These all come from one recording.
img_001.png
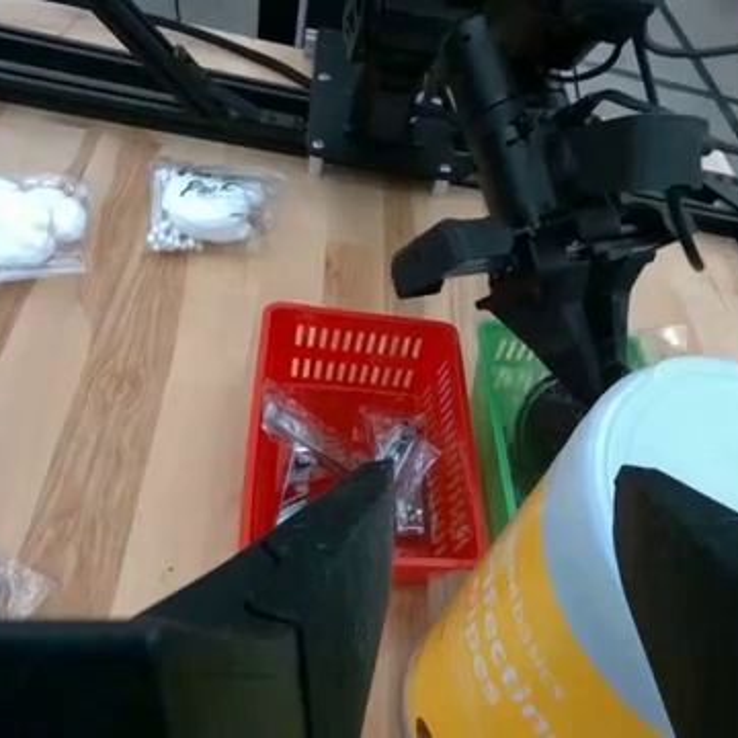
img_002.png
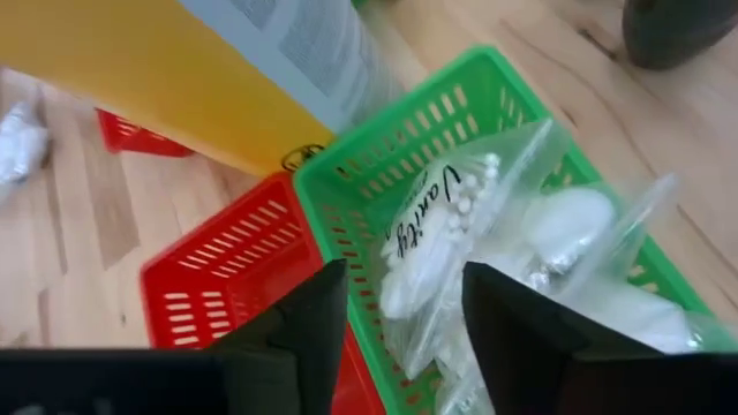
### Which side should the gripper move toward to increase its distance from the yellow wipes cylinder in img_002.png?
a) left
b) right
b

